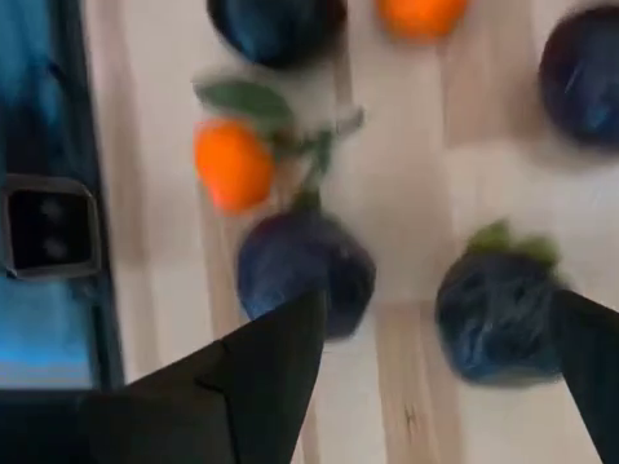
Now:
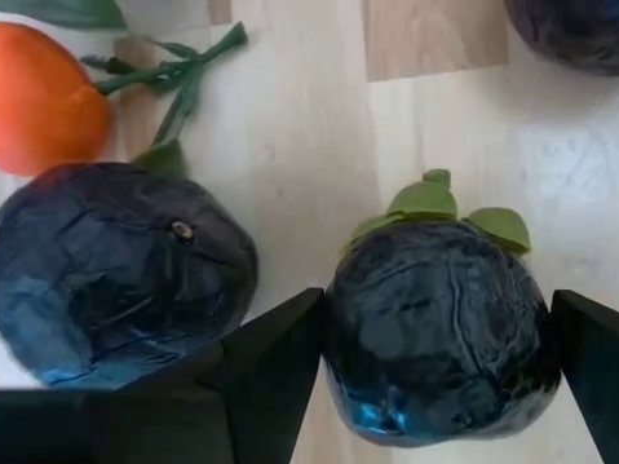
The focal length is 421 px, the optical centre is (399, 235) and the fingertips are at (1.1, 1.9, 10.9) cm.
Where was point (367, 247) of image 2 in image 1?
[474, 272]
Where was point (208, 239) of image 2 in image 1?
[355, 259]
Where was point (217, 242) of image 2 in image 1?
[358, 260]
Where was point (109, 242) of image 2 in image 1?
[311, 263]
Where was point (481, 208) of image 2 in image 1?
[525, 237]
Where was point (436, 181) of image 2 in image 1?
[501, 225]
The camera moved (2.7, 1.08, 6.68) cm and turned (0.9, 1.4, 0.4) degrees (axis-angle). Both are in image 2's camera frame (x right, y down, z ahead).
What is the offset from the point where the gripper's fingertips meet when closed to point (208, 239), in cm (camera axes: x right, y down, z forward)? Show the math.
Same point in image 1: (355, 259)
Lens distortion: small
With the camera's turn undone = (355, 259) rotated by (-0.9, -1.4, -0.4) degrees = (345, 266)
Parallax in x = 345 - 208 = 137 px
Pixels from centre = 345 - 399 = -54 px
Depth = (focal length · move right - pixels from centre · move ahead) / parallax = (421 · 2.7 - (-54) · 6.68) / 137 = (1136.7 - (-360.72)) / 137 = 1497.42 / 137 = 10.9 cm
Right of the camera = (x - centre x) · depth / focal length = (208 - 399) · 10.9 / 421 = -4.9 cm
Down from the camera = (y - centre y) · depth / focal length = (239 - 235) · 10.9 / 421 = 0.1 cm
Offset = (right, down, depth) - fingertips = (-4.9, 0.1, 10.9) - (1.1, 1.9, 10.9) = (-6.0, -1.8, 0.0) cm
If I closed now, would that point be between the fingertips? no
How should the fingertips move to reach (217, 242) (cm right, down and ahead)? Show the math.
Same point in image 1: (358, 260)
Lens distortion: small
With the camera's turn undone = (358, 260) rotated by (-0.9, -1.4, -0.4) degrees = (348, 267)
Parallax in x = 348 - 217 = 131 px
Pixels from centre = 348 - 399 = -51 px
Depth = (focal length · move right - pixels from centre · move ahead) / parallax = (421 · 2.7 - (-51) · 6.68) / 131 = (1136.7 - (-340.68)) / 131 = 1477.38 / 131 = 11.3 cm
Right of the camera = (x - centre x) · depth / focal length = (217 - 399) · 11.3 / 421 = -4.9 cm
Down from the camera = (y - centre y) · depth / focal length = (242 - 235) · 11.3 / 421 = 0.2 cm
Offset = (right, down, depth) - fingertips = (-4.9, 0.2, 11.3) - (1.1, 1.9, 10.9) = (-6.0, -1.7, 0.4) cm
If I closed now, would that point be between the fingertips? no
